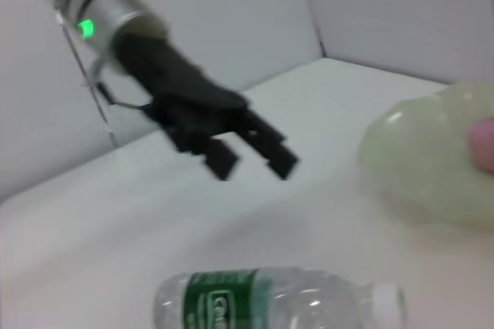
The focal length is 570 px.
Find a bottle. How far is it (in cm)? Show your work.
Location: (269, 298)
Endpoints: (155, 298), (403, 298)
Span in pixels = 403 − 155 = 248 px
Real span ≈ 18.6 cm
Depth = focal length × real span / span in pixels = 570 × 18.6 / 248 = 42.8 cm
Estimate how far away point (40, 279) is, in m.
0.630
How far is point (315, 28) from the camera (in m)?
1.010
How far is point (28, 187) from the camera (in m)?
0.911
